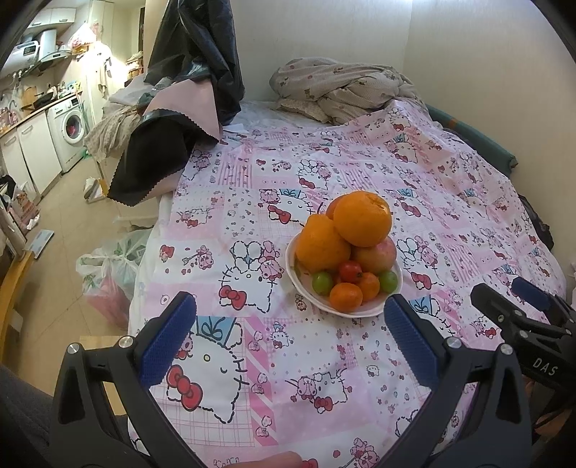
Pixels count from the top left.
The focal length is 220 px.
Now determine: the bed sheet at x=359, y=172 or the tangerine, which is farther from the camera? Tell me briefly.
the bed sheet
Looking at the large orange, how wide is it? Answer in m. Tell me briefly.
Best guess: 0.081 meters.
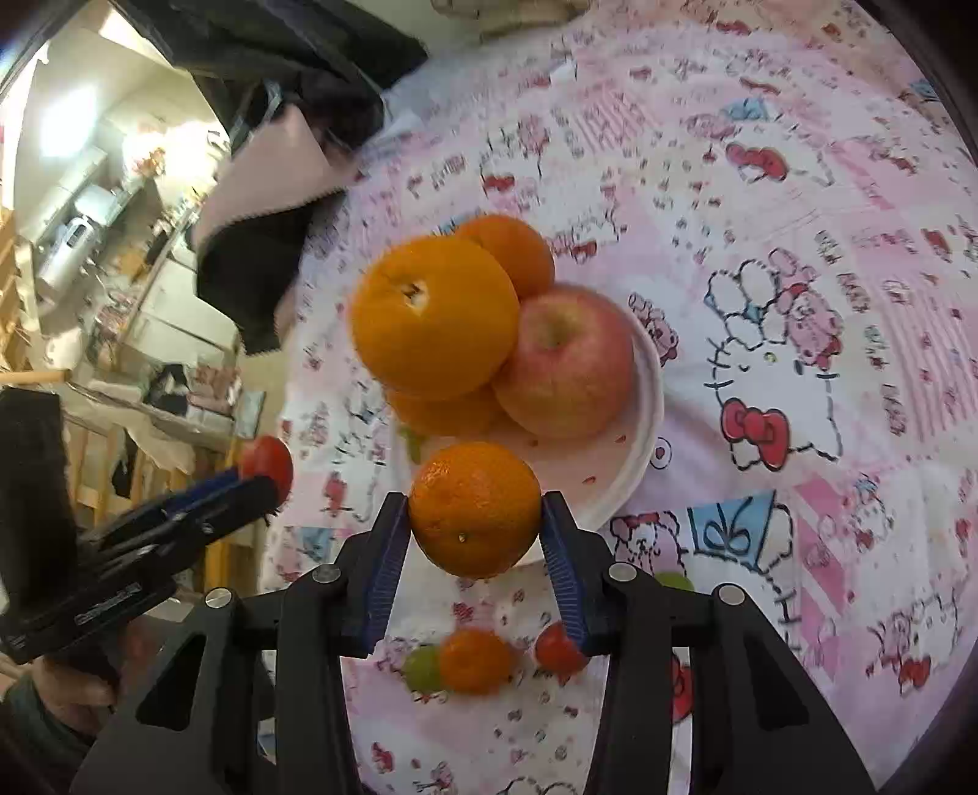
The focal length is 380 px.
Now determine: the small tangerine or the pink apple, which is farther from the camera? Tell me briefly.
the pink apple
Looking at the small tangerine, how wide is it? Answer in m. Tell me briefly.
Best guess: 0.040 meters.
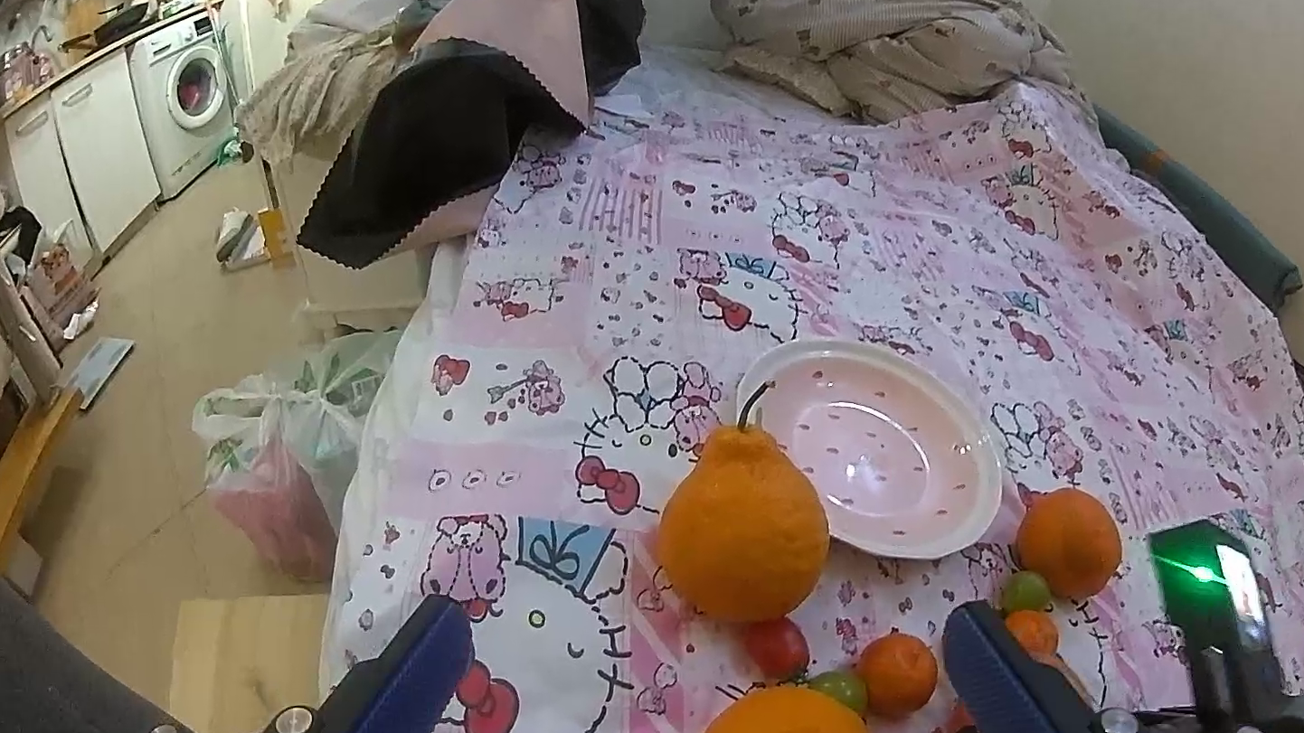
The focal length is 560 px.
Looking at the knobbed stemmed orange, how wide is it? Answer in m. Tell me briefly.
Best guess: 0.081 meters.
